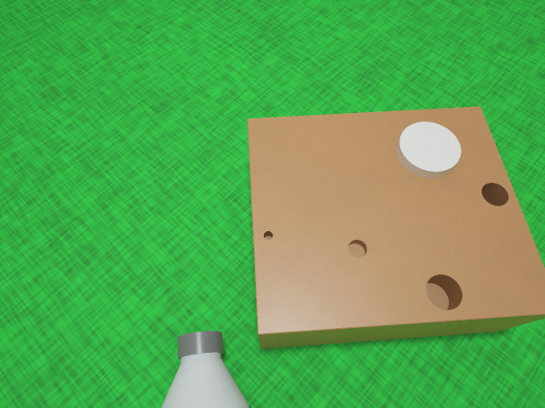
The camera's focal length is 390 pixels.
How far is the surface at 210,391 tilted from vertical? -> ~56 deg
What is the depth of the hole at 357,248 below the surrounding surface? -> ~0.7 cm
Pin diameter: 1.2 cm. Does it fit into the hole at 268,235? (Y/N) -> N
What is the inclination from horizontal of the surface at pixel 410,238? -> ~0 deg
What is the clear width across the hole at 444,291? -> ~2.1 cm
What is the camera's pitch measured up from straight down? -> ~27 deg
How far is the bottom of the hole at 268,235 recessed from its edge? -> ~0.9 cm
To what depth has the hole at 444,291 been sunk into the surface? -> ~2.0 cm
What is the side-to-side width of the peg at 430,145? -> ~4.2 cm
